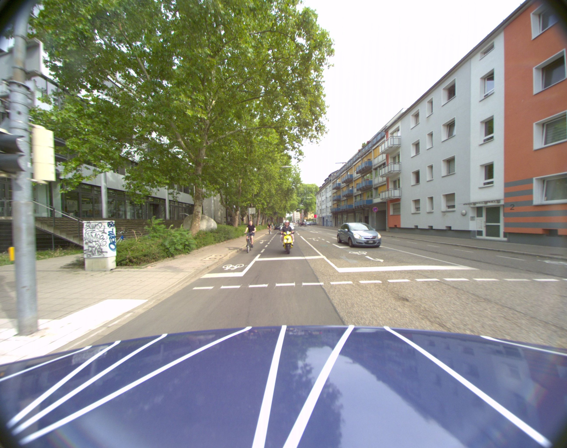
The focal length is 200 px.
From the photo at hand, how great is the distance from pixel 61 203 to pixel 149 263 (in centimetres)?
1616

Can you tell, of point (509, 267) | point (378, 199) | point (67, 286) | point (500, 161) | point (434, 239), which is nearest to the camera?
point (67, 286)

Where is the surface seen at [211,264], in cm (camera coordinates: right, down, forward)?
(-307, 158, 835)

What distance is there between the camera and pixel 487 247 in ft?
35.7

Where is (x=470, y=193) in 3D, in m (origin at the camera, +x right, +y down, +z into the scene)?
(12.55, -2.20, 13.45)

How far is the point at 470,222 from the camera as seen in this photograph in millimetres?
13503

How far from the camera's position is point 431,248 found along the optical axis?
11522 millimetres

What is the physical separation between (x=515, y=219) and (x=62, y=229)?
24.8m

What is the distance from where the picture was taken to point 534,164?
998 centimetres

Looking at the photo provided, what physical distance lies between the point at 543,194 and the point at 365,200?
61.2ft

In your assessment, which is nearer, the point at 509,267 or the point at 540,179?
the point at 509,267

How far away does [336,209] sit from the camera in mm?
44545

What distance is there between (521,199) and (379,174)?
17.4 meters

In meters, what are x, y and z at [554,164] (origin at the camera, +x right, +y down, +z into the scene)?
(12.49, -2.85, 9.22)

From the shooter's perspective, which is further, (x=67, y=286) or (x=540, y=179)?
(x=540, y=179)

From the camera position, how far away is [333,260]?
850cm

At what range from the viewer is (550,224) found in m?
9.41

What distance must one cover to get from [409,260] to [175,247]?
9715mm

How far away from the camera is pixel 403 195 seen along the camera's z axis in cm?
2095

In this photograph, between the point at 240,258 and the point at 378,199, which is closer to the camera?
the point at 240,258

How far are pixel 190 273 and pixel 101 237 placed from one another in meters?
2.95

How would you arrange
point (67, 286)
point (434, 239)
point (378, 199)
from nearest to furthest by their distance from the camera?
point (67, 286) → point (434, 239) → point (378, 199)

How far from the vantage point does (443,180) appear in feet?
51.4
